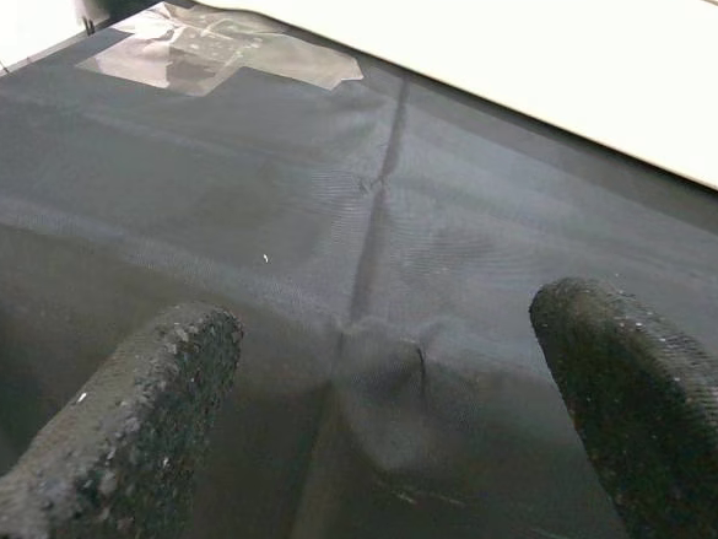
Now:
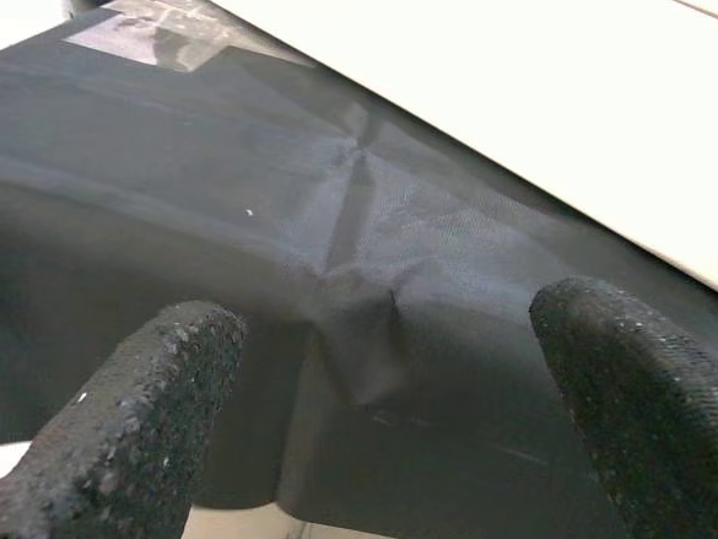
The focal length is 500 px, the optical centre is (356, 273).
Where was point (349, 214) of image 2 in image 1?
[371, 258]
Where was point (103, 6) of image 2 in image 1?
[115, 26]
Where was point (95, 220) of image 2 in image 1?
[102, 266]
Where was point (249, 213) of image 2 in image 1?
[266, 258]
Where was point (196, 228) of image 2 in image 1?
[209, 277]
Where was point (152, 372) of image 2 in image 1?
on the gripper
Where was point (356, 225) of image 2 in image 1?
[378, 270]
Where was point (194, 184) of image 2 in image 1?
[207, 226]
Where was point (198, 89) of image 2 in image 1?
[211, 116]
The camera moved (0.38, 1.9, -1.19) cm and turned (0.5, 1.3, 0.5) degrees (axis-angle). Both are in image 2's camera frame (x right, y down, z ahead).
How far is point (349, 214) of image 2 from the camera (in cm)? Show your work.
Same point in image 1: (371, 258)
Lens distortion: small
Without the rotation = (371, 258) rotated by (-0.5, -1.3, -0.5) degrees = (360, 262)
Disparity in y = 262 - 214 = 48 px
Pixels from centre = 262 - 273 = -11 px
Depth = (focal length * move down - pixels from centre * move ahead) / disparity = (500 * 1.9 - (-11) * (-1.19)) / 48 = (950 - 13.09) / 48 = 936.91 / 48 = 19.5 cm
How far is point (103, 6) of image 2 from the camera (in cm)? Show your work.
Same point in image 1: (115, 26)
Lens distortion: small
Without the rotation = (115, 26) rotated by (-0.5, -1.3, -0.5) degrees = (100, 31)
Disparity in y = 31 - 6 = 25 px
Pixels from centre = 31 - 273 = -242 px
Depth = (focal length * move down - pixels from centre * move ahead) / disparity = (500 * 1.9 - (-242) * (-1.19)) / 25 = (950 - 287.98) / 25 = 662.02 / 25 = 26.5 cm
